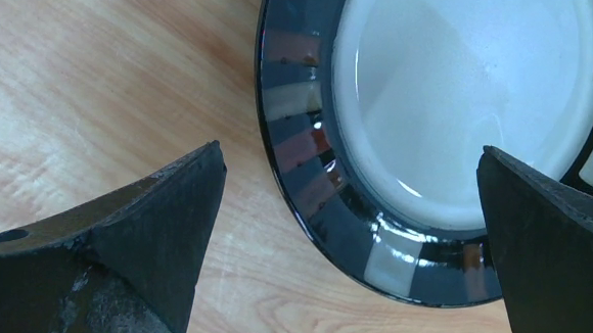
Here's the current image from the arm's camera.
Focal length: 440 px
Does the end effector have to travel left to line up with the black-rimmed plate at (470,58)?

No

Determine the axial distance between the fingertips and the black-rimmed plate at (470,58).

2.7 in

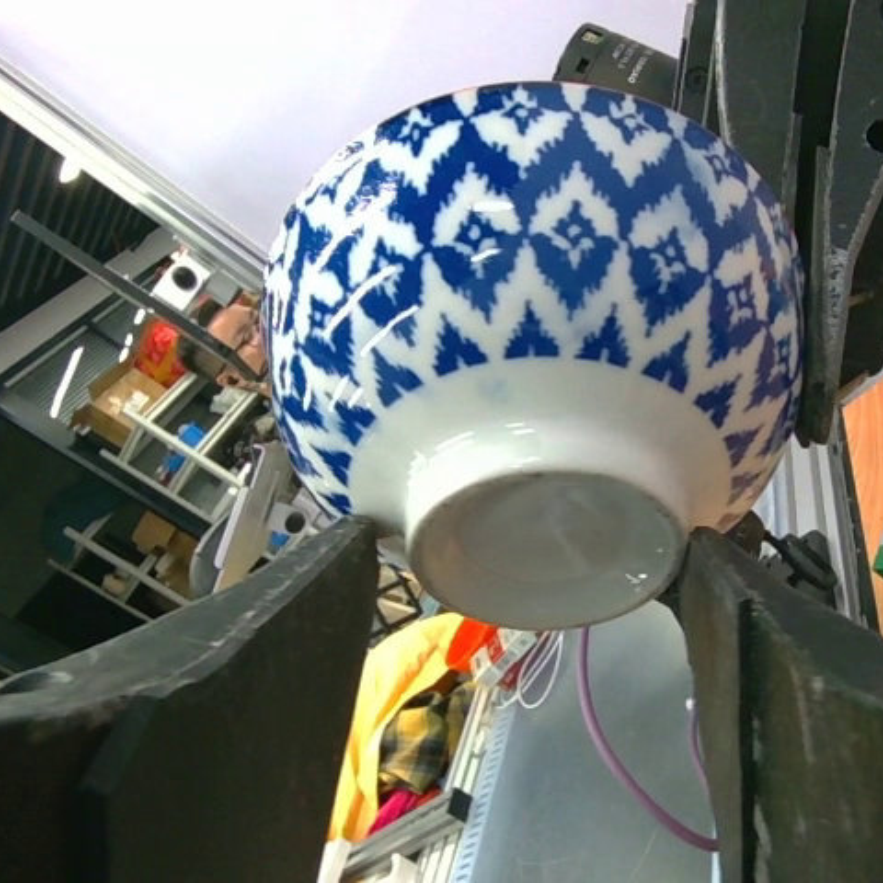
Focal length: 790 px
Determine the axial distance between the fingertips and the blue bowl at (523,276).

0.5 in

